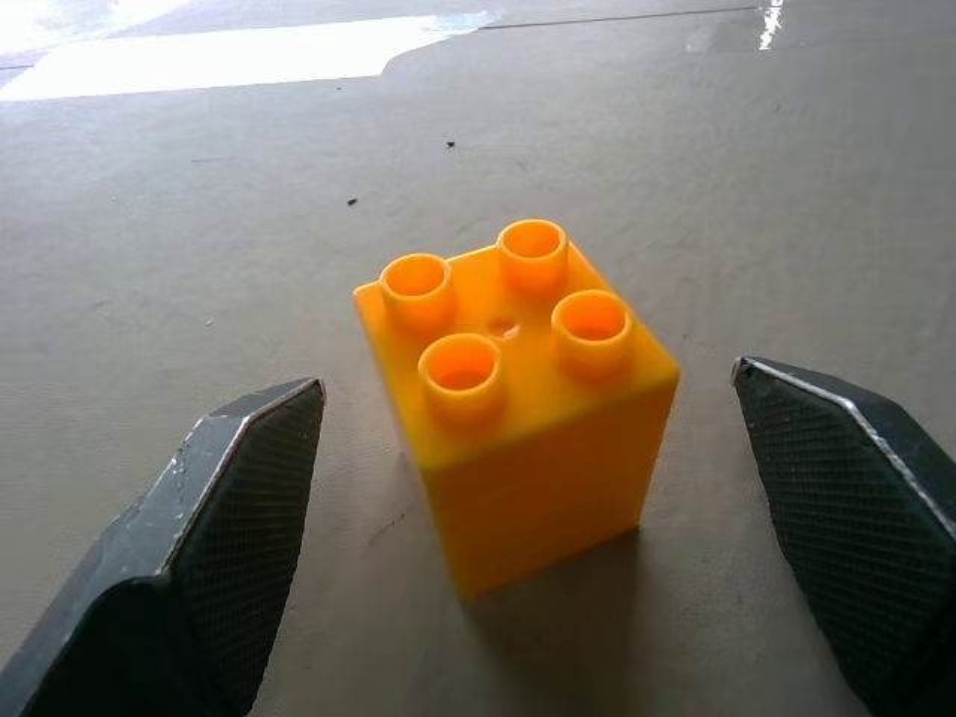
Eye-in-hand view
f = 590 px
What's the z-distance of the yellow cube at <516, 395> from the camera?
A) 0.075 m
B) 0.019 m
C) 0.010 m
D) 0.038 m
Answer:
A) 0.075 m
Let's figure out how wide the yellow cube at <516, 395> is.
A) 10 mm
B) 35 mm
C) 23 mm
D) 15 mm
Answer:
B) 35 mm
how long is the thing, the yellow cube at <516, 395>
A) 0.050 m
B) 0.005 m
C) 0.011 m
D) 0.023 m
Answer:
A) 0.050 m
